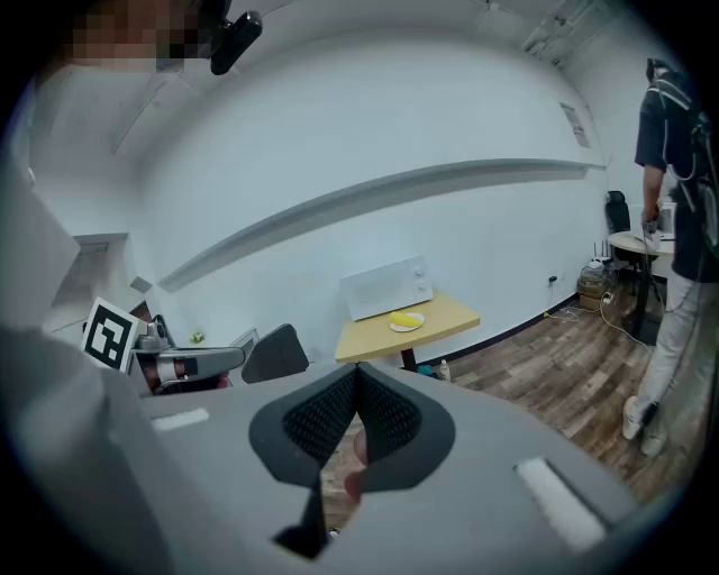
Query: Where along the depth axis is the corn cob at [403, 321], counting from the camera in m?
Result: around 0.72 meters
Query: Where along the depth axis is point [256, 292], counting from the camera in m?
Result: around 1.29 meters
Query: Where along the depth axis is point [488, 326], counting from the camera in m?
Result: around 1.22 meters
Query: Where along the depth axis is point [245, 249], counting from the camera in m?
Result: around 1.23 meters
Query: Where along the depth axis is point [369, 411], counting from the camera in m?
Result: around 0.09 meters
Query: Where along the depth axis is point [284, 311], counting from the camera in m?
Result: around 1.30 meters
